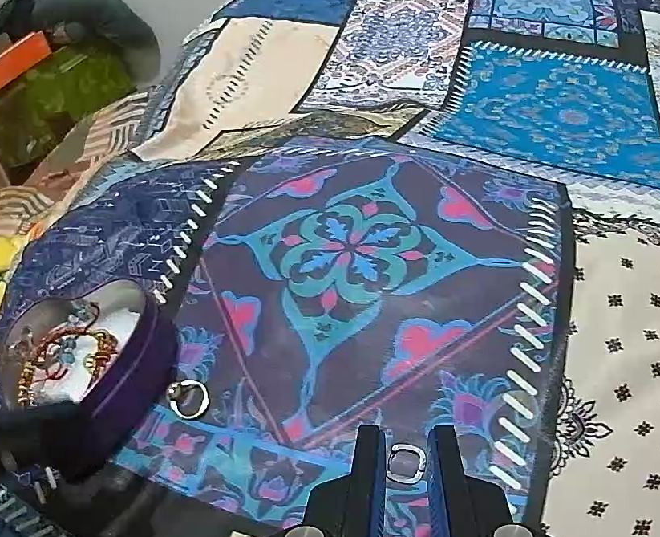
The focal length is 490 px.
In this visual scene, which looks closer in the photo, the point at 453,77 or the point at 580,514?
the point at 580,514

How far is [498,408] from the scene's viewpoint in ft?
0.606

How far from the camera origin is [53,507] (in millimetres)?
187

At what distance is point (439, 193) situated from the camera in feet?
0.875

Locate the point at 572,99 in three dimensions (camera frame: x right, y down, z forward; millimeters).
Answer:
(249, -186, 457)

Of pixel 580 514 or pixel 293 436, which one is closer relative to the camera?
pixel 580 514

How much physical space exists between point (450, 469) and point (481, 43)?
56.3 centimetres

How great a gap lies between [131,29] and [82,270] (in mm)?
1542

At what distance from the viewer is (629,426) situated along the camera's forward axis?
0.519 ft

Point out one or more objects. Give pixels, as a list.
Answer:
- silver ring (405, 460)

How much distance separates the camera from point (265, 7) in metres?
0.658

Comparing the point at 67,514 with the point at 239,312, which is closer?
the point at 67,514

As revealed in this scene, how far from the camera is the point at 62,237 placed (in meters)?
0.342

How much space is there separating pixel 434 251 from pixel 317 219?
6.7 cm

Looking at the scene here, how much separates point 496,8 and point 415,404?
570mm

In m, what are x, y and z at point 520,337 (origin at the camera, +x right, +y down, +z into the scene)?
(0.079, 0.028, 0.195)

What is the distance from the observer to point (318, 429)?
0.202m

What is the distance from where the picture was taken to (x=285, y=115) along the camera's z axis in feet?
1.768
